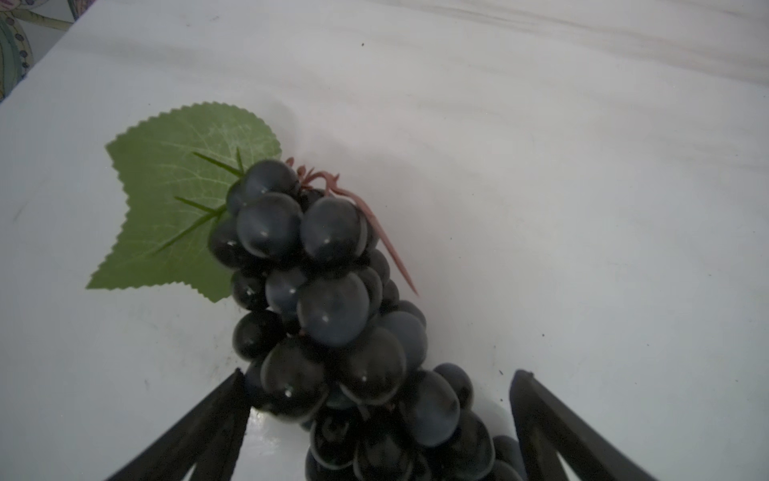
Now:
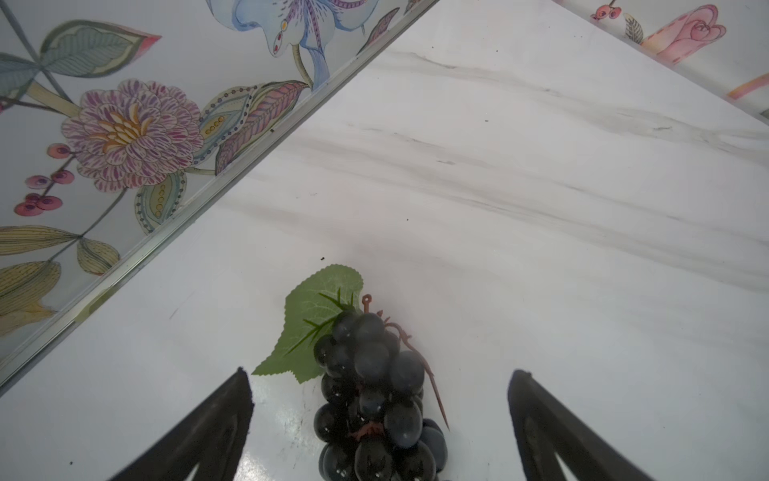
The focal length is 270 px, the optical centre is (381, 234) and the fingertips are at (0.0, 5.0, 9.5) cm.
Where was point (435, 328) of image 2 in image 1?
[402, 186]
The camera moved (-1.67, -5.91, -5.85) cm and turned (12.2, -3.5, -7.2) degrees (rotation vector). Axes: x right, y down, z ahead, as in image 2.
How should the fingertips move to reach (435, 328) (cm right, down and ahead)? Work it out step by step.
Same point in image 1: (402, 186)
Lens distortion: small, but non-square pixels can throw off triangulation
Estimated depth ≈ 19.7 cm
Right of the camera ≈ 4.0 cm
Down from the camera ≈ 6.4 cm
From the fingertips = (right, down, depth) - fingertips = (4.0, 6.4, 19.7) - (0.0, 5.0, 9.5) = (4.0, 1.4, 10.2) cm
Between the fingers? no
